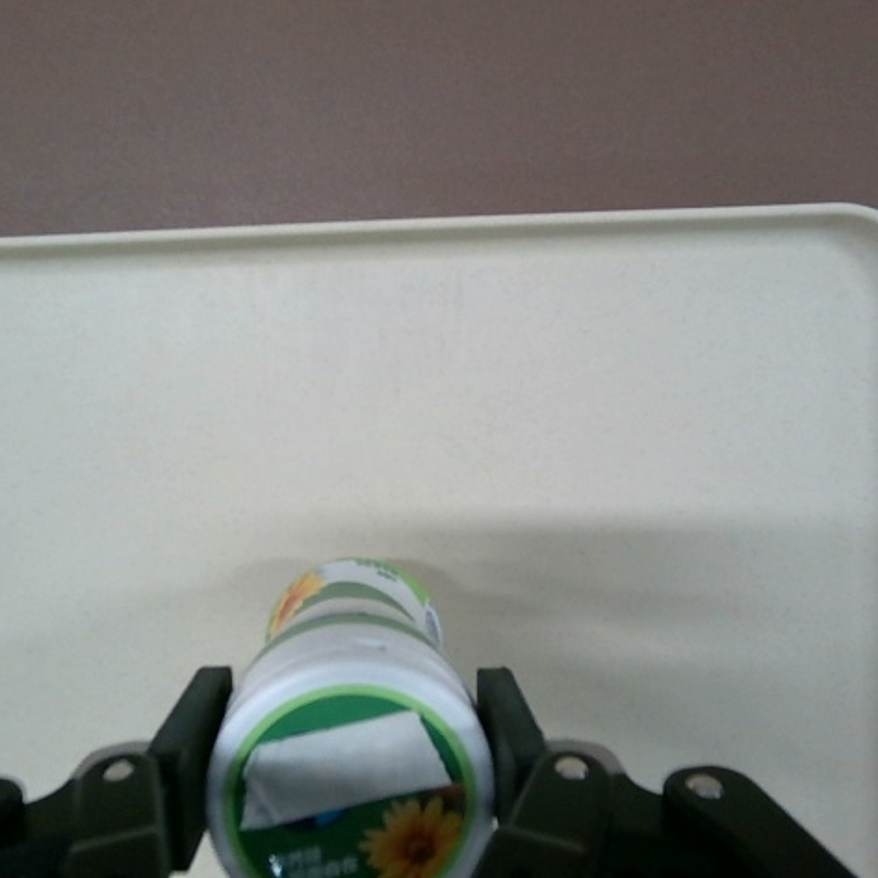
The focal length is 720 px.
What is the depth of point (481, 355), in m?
0.236
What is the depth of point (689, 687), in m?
0.240
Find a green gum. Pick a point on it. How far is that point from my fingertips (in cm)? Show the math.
Where the fingertips would meet: at (359, 692), depth ≈ 15.5 cm
Green gum: at (349, 743), depth ≈ 12.4 cm
Forward = object depth - fingertip depth = 12.4 - 15.5 = -3.1 cm
Right of the fingertips ≈ 0.0 cm
Down from the fingertips ≈ -0.2 cm
Total distance = √(forward² + right² + down²) = √((-3.1)² + 0.0² + (-0.2)²) = 3.1 cm
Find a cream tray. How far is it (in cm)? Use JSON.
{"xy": [637, 409], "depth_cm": 23.5}
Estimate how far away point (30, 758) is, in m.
0.248
